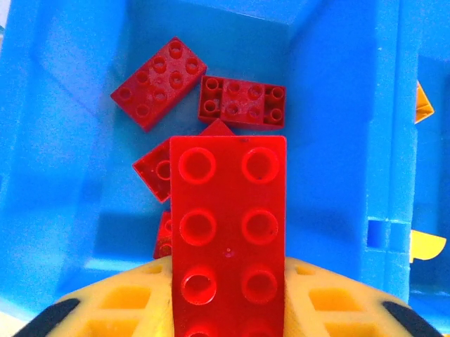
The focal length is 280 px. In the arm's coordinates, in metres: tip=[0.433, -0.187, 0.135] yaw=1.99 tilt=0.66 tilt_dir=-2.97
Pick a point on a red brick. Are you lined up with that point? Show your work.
Red brick: at (228, 225)
Where the gripper would land if lowered vertically: (228, 254)
Error right in the picture ≈ -0.005 m
Error up in the picture ≈ 0.012 m
Picture right, in the arm's axes = (cos(yaw), sin(yaw)) = (cos(1.99), sin(1.99)) = (-0.407, 0.913)
Picture up, in the arm's axes = (-sin(yaw), cos(yaw)) = (-0.913, -0.407)
Move = error right × picture right + error up × picture up = -0.005 × (-0.407, 0.913) + 0.012 × (-0.913, -0.407) = (-0.009, -0.009) m
Target = tip + move = (0.433, -0.187) + (-0.009, -0.009) = (0.424, -0.196) m
Length of the move = √((-0.009)² + (-0.009)²) = 0.013 m
Lined up (within 0.02 m)? 0.013 < 0.02, so yes
